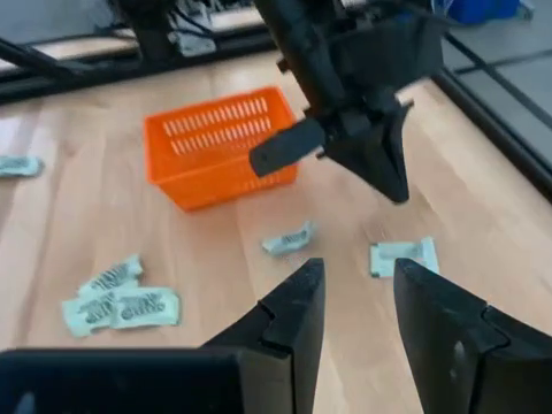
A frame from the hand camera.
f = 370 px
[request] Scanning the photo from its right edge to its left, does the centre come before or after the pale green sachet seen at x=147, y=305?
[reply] before
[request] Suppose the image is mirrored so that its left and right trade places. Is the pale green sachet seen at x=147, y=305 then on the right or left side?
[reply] right
